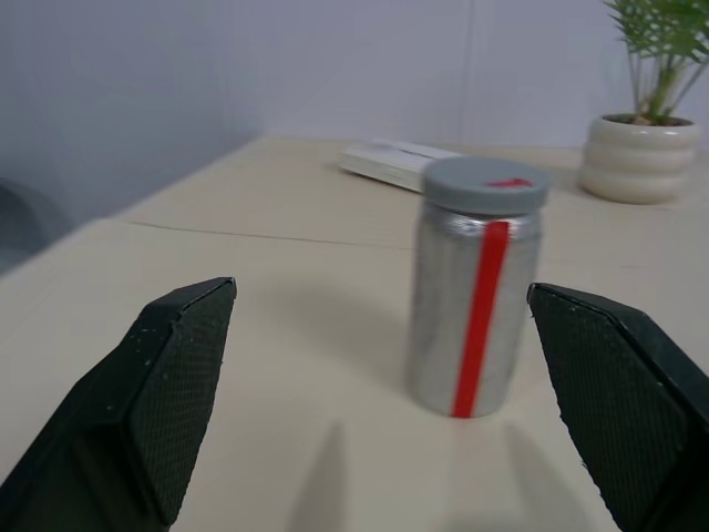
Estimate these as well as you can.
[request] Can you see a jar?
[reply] yes
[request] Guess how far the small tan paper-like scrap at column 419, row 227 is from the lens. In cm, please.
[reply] This image doesn't seem to have a small tan paper-like scrap in it.
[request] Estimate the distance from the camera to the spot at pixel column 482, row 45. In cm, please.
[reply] Looks like 67.0 cm.
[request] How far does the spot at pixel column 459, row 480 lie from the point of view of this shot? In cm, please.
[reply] I'd estimate 18.1 cm.
